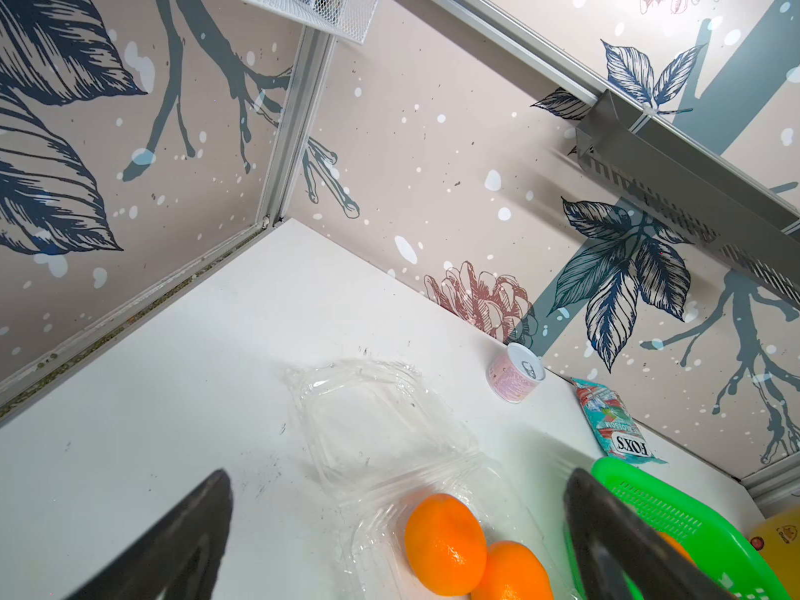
I want to know how far the orange located at (446, 551) is from the camera. Answer: 28.8 centimeters
How much should the claw move across and up or down to aim at the orange located at (446, 551)? Answer: Right by 4.3 centimeters / down by 22.6 centimeters
the depth at the lid located at (380, 426)? Answer: 41.7 centimeters
Estimate how far the lid located at (380, 426) sits to the left or right of the gripper tips. Answer: Left by 2.0 centimeters
